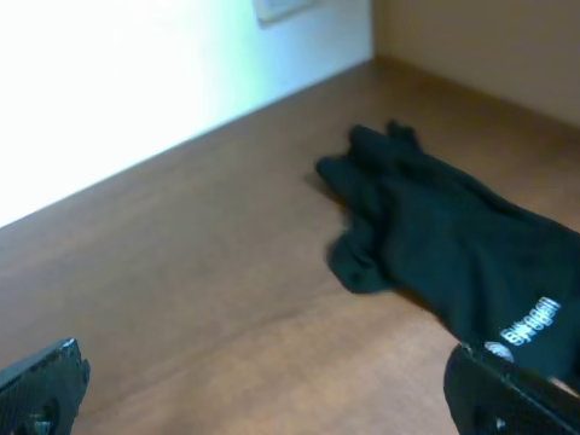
Along the gripper's pointing direction, the black garment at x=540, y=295 lies ahead of the fingertips by 7.4 inches.
Horizontally, the black garment is offset from the gripper to the right.
